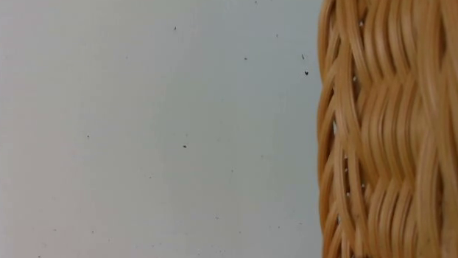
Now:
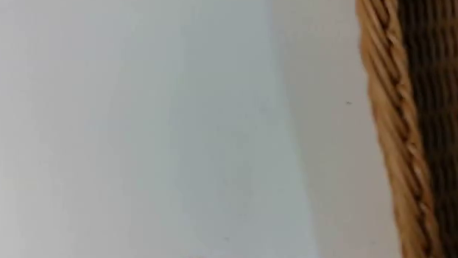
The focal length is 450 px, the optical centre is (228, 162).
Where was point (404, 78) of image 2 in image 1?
moved
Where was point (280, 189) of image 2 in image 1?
[83, 237]
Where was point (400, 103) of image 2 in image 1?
moved
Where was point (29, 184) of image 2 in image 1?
out of view
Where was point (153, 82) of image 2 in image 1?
out of view
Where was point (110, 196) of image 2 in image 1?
out of view
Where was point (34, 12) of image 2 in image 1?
out of view
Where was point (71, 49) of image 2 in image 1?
out of view
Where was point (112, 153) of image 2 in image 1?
out of view
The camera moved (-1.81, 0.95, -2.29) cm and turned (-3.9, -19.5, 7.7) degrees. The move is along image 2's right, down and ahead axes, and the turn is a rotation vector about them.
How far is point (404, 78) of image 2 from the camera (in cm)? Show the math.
Same point in image 1: it moved, so can't triangulate
Depth ≈ 20.7 cm
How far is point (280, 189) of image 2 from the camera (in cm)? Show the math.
Same point in image 1: (83, 237)
Lens distortion: small
Without the rotation = (83, 237) rotated by (3.9, 19.5, -7.7) degrees = (250, 211)
Disparity in x = 250 - 280 = -30 px
Pixels from centre = 250 - 228 = 22 px
Depth = (focal length · move right - pixels from centre · move ahead) / disparity = (450 · (-1.81) - 22 · (-2.29)) / (-30) = (-814.5 - (-50.38)) / (-30) = -764.12 / (-30) = 25.5 cm
